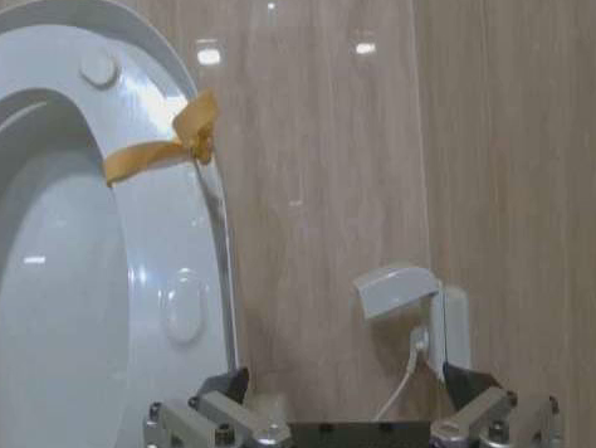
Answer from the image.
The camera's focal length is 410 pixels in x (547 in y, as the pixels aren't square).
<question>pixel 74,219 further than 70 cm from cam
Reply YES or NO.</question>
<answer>NO.</answer>
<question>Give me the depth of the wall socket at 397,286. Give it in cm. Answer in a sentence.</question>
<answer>The wall socket at 397,286 appears at a camera distance of 55.1 cm.</answer>
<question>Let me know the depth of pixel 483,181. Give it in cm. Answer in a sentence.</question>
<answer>Seen from the camera, pixel 483,181 lies at a depth of 48.0 cm.</answer>
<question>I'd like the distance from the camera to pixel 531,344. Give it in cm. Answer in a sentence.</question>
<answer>The photo places pixel 531,344 at a depth of 38.8 cm.</answer>
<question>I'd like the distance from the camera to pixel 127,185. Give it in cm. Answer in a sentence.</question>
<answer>The depth of pixel 127,185 is 36.9 cm.</answer>
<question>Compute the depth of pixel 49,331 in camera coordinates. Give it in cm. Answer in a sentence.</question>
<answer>Pixel 49,331 appears at a camera distance of 41.6 cm.</answer>
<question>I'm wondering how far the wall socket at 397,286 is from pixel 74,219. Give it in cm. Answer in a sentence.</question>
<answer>distance from pixel 74,219 to the wall socket at 397,286 is roughly 39.1 cm</answer>
